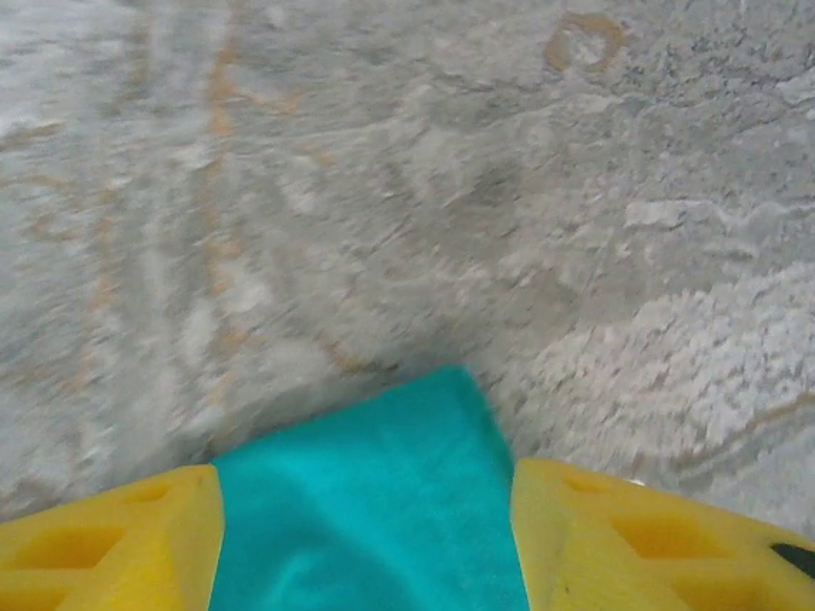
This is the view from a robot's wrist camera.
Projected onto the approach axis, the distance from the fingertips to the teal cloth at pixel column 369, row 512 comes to 0.022m.
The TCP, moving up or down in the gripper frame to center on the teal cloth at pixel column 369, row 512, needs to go 0.030m down.
